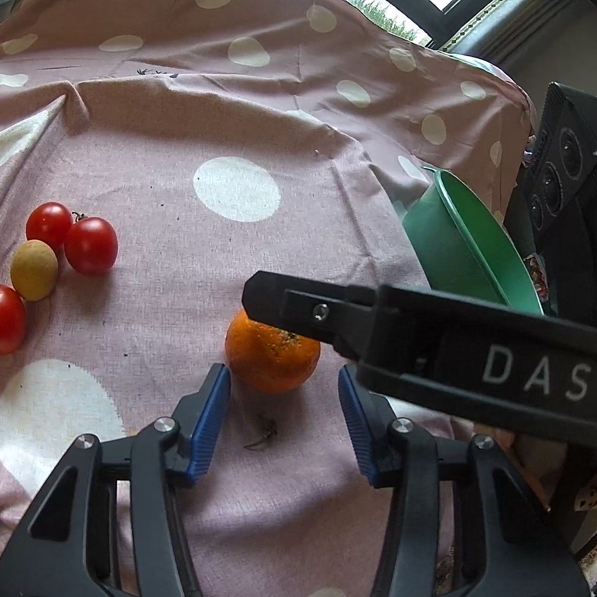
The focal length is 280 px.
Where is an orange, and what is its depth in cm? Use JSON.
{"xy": [273, 359], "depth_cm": 10.9}
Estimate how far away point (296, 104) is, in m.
0.311
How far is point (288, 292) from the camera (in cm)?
8.8
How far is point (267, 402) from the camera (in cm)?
13.3
